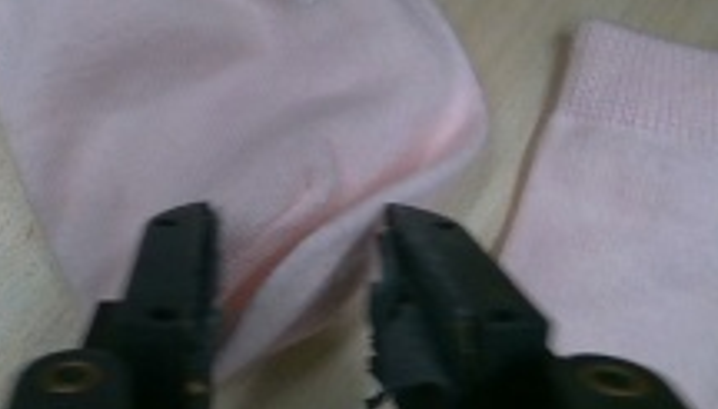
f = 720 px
pixel (377,324) depth:
9.3 cm
pixel (699,317) range from camera:
12.9 cm
pixel (157,128) observed depth:
9.9 cm
